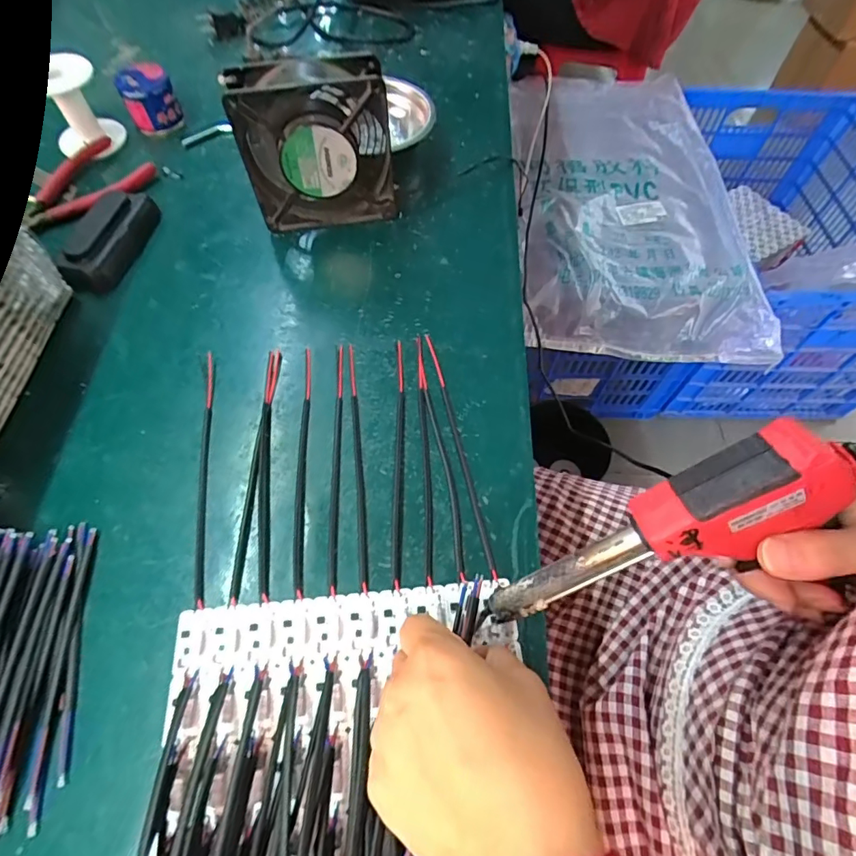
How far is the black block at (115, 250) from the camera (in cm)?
42.9
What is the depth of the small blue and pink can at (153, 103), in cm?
50.9
